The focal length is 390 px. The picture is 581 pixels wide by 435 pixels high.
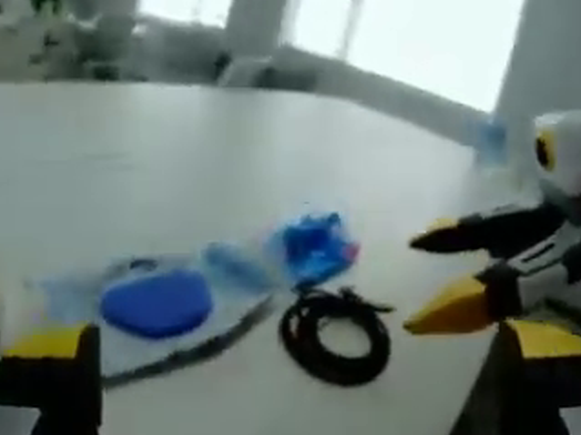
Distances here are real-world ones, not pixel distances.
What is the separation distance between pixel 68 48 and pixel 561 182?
3.523 m

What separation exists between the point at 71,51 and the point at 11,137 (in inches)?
112.41

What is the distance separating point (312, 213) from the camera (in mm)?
615

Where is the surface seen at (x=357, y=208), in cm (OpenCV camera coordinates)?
(12.0, -1.5, 68.3)

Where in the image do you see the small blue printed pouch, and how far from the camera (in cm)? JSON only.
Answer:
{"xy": [315, 246], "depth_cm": 49.4}

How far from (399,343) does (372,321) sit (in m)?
0.038

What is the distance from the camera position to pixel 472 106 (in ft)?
6.995

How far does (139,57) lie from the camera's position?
2506mm

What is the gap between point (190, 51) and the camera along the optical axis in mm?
2548

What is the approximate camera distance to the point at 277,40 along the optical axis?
2839mm

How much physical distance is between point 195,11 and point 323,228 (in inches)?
144.12

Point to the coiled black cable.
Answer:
[336,335]

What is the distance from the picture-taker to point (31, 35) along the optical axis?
230.4 cm

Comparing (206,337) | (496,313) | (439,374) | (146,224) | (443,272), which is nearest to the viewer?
(496,313)

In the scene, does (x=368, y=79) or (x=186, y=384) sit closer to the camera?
(x=186, y=384)

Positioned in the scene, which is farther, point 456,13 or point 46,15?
point 46,15

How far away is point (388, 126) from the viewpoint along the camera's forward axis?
1653 mm

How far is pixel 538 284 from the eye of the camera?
7.26 inches

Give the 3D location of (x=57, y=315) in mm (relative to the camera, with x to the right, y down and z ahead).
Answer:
(-181, 83, 257)
